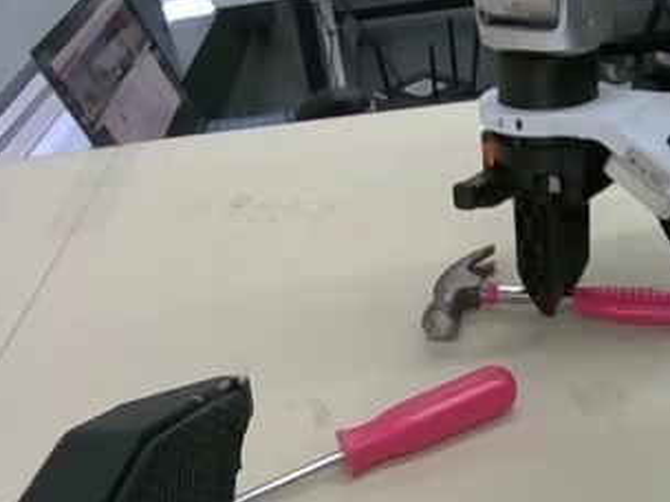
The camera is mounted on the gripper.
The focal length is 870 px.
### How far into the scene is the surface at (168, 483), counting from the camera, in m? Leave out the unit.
0.080

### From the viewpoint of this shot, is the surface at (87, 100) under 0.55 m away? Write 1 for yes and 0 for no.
0

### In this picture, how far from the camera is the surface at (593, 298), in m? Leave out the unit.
0.450

